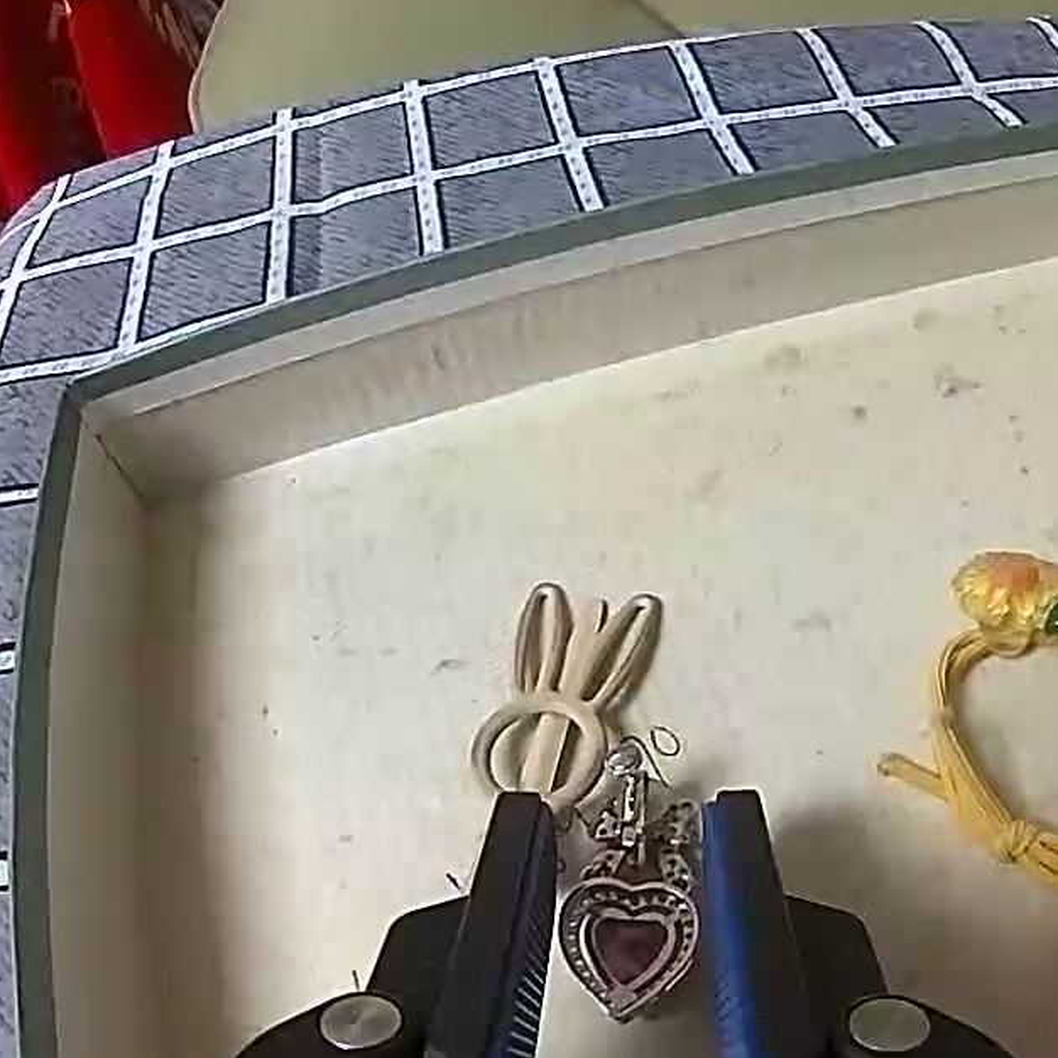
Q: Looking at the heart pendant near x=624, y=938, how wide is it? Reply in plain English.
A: Probably around 1.8cm.
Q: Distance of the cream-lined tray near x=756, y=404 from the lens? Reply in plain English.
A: The depth is 19.0cm.
